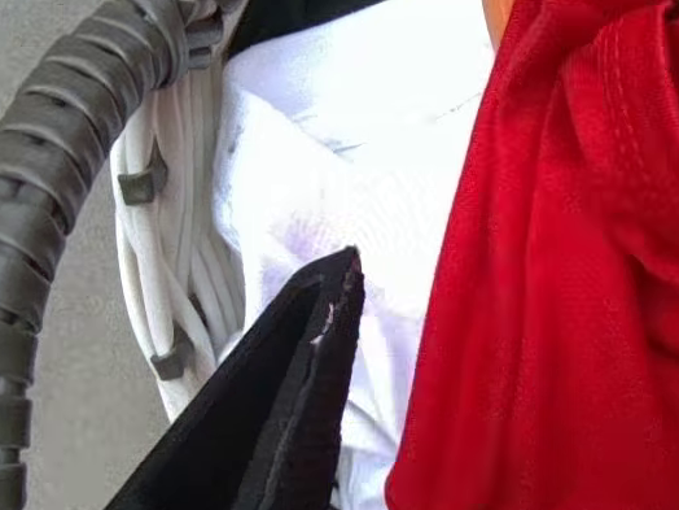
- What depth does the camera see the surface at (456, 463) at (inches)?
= 6.5
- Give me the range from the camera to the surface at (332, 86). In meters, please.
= 0.184
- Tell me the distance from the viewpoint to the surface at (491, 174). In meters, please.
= 0.159
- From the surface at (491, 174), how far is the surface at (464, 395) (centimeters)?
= 4.3
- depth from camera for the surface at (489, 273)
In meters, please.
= 0.161
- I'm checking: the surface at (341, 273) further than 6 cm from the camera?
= Yes.
